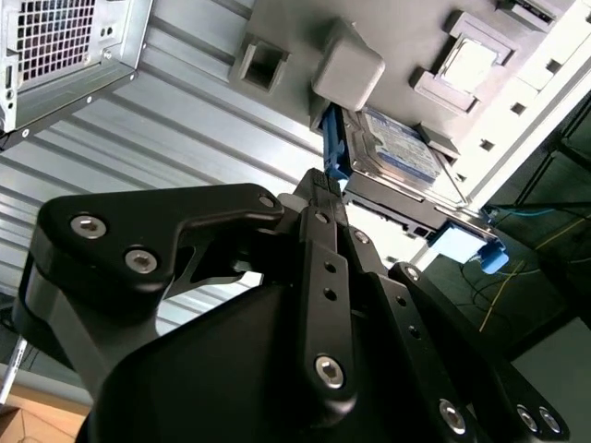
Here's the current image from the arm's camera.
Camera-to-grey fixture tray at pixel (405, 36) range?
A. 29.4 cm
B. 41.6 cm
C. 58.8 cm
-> A.
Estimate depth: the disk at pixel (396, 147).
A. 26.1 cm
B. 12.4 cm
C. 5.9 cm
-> A.
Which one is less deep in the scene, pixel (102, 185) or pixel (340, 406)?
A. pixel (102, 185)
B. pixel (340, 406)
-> B.
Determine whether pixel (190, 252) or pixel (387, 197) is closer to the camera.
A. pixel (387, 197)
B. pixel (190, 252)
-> B.
